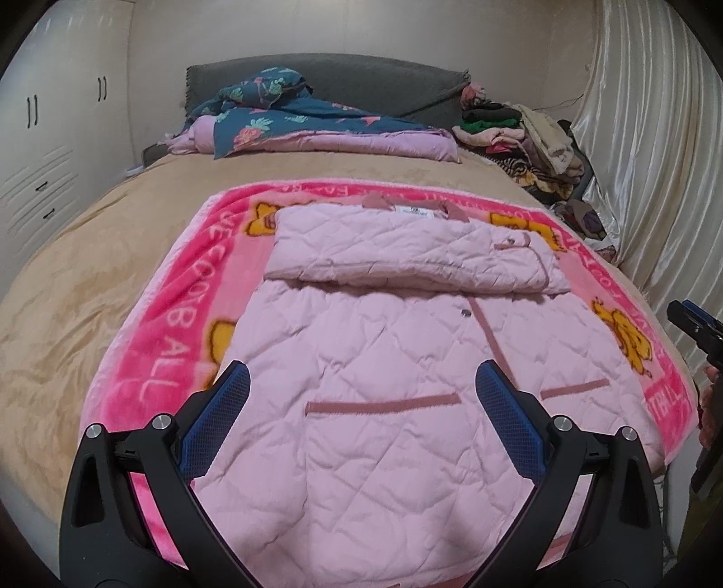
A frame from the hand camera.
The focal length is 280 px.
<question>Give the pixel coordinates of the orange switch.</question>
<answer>Not in the image.</answer>
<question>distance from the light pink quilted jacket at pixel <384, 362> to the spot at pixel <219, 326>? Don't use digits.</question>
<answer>Eight inches.</answer>
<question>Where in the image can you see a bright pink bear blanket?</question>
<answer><181, 317></answer>
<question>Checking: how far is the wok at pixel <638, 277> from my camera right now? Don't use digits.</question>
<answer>Can't see any wok.</answer>
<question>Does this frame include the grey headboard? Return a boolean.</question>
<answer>True</answer>
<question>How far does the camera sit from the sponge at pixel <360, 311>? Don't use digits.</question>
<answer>Sponge not visible.</answer>
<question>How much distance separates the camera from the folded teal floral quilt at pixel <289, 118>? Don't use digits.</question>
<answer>Forty-five inches.</answer>
